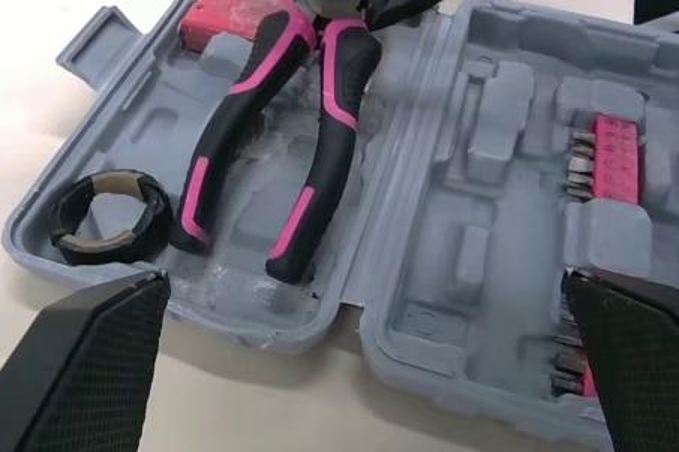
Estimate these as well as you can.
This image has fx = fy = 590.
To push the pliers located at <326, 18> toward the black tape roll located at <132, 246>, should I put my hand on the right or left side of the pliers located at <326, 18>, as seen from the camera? right
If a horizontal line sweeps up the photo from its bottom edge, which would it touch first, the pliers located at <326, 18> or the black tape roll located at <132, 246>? the black tape roll
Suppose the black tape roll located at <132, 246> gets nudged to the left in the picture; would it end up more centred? no
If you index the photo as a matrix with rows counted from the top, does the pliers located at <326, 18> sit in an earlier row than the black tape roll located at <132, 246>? yes
